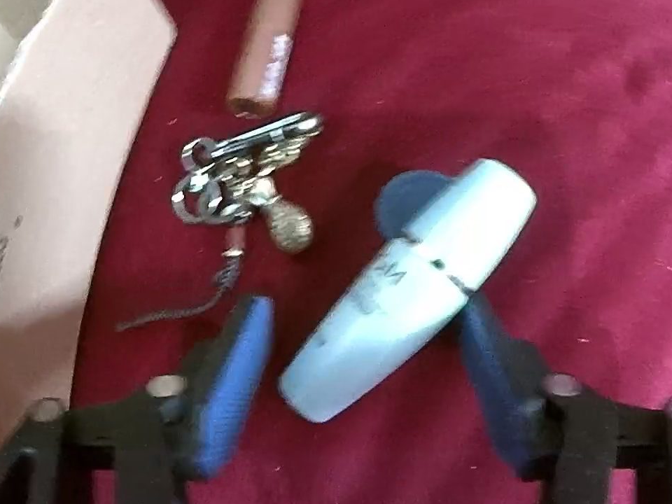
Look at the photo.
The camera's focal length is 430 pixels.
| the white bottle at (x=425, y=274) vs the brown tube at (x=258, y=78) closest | white bottle |
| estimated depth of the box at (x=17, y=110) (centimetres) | 9.3 |
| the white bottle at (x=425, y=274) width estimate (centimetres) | 2.5 |
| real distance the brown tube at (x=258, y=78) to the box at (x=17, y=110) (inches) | 3.3 |
